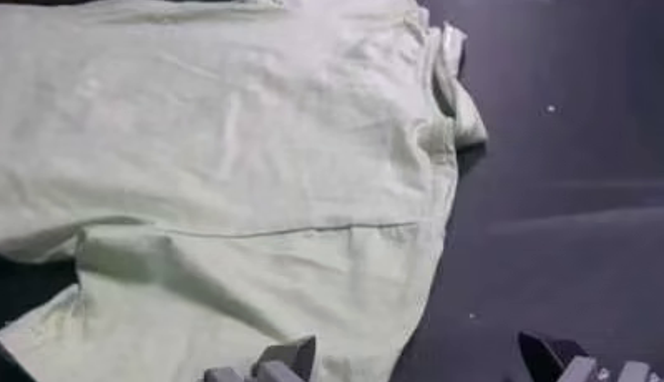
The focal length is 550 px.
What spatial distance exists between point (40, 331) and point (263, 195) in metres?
0.14

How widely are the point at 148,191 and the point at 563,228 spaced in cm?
25.0

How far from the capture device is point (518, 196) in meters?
0.33

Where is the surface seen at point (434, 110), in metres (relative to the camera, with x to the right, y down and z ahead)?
(0.078, -0.061, 0.410)

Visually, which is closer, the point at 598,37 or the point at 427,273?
the point at 427,273

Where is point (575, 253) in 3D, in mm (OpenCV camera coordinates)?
(132, 34, 283)

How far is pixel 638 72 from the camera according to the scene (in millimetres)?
446

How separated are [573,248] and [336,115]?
0.20 m

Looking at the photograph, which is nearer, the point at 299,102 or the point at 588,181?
the point at 588,181

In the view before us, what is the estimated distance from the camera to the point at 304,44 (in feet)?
1.74

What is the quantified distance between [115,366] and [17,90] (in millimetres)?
344

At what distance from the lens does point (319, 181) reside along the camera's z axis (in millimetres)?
351

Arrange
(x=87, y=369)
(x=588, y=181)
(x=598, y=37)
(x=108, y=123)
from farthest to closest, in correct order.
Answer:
1. (x=598, y=37)
2. (x=108, y=123)
3. (x=588, y=181)
4. (x=87, y=369)

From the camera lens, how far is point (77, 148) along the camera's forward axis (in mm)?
404

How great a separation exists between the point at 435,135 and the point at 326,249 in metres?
0.12

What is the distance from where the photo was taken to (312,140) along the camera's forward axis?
392 millimetres

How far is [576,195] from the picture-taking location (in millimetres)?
323

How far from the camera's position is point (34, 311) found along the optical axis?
0.28 metres

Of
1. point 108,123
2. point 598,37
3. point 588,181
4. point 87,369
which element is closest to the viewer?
point 87,369

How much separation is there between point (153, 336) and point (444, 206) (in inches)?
6.68

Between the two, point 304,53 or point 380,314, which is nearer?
point 380,314

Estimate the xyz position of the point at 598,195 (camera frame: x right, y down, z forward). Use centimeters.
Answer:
(16.4, 0.2, 32.0)

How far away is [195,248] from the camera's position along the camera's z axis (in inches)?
11.60
